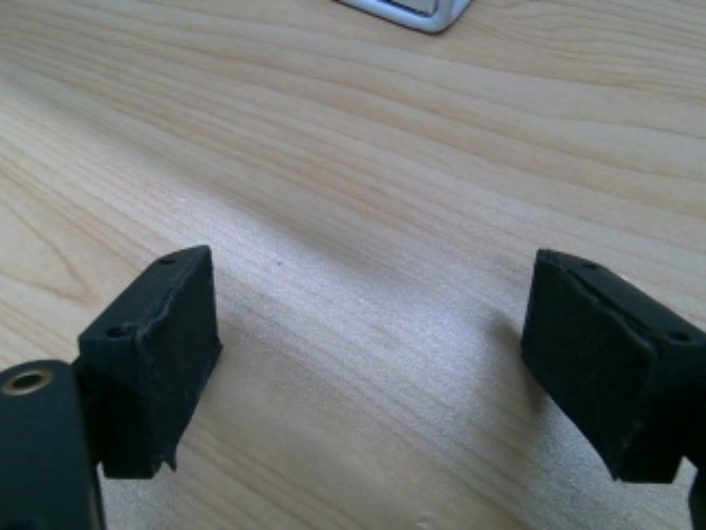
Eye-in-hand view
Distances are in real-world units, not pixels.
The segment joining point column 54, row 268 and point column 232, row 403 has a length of 0.06 m.
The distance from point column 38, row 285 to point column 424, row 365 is 0.09 m.
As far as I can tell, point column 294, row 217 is 0.12 m from the camera.
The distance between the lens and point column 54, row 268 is 0.11 m.
